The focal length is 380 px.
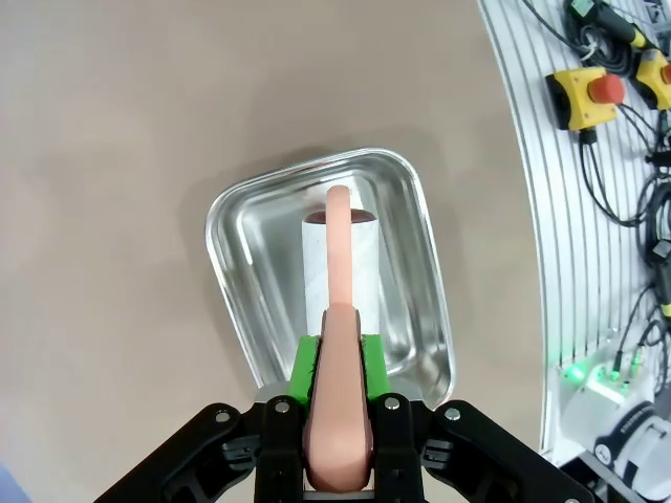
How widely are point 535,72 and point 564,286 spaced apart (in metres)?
0.305

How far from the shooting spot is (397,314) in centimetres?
28.6

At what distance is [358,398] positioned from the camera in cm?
10.7

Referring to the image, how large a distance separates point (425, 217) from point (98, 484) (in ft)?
1.260

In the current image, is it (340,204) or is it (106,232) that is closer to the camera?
(340,204)

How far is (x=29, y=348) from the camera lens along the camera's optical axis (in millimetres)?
244

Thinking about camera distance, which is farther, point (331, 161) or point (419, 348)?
point (419, 348)

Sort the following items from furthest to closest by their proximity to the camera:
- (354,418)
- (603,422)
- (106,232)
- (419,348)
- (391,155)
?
(603,422) > (419,348) > (106,232) > (391,155) > (354,418)

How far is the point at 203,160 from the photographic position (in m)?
0.244

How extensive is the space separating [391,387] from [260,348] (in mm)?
176

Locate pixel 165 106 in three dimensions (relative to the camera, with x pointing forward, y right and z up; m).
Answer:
(0.231, -0.116, 0.104)

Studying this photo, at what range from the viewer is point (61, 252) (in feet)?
0.774

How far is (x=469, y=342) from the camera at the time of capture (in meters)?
0.306

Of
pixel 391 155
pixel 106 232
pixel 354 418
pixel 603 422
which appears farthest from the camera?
pixel 603 422

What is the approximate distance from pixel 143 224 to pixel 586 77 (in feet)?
1.679

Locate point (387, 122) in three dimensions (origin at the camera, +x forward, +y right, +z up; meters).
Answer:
(0.259, 0.038, 0.096)

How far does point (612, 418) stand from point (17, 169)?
0.773m

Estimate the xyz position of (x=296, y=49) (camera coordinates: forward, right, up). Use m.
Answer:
(0.238, -0.026, 0.144)

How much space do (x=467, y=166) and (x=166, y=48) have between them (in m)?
0.239

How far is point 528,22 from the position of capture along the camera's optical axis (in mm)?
403

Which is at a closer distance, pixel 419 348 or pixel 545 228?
pixel 419 348

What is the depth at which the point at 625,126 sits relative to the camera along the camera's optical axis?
45.7 centimetres

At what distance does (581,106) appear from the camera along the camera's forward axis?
0.381 metres
